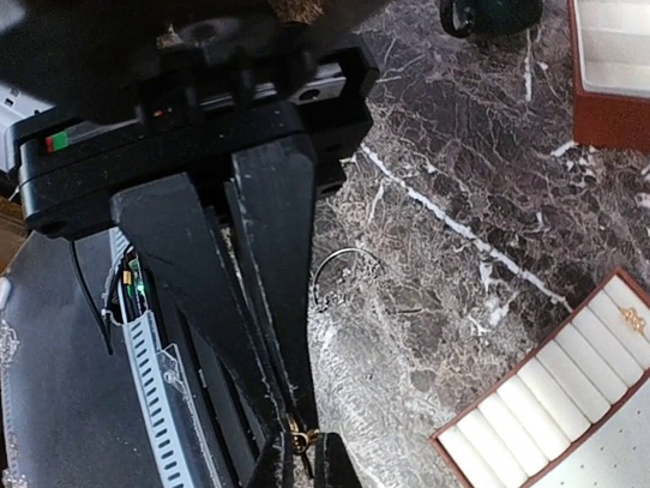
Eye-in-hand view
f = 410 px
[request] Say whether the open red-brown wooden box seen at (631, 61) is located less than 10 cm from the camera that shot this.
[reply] no
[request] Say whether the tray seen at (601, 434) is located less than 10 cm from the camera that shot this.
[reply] no
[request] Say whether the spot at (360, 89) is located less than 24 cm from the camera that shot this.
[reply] yes
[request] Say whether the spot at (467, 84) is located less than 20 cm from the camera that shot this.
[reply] no
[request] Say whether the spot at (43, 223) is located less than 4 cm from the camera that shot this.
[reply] no
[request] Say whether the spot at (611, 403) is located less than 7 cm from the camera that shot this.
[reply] no
